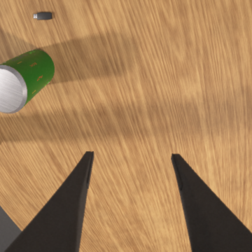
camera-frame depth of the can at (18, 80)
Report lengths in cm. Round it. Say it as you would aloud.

Twenty-five centimetres

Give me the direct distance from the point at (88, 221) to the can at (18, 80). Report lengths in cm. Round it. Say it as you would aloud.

Forty-two centimetres

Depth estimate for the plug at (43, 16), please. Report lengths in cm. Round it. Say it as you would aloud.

Thirty-two centimetres

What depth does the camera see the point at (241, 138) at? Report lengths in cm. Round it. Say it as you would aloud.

Forty-two centimetres

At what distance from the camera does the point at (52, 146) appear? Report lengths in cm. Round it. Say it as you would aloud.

Forty-three centimetres

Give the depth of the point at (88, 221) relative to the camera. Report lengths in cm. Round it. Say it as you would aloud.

Fifty-four centimetres

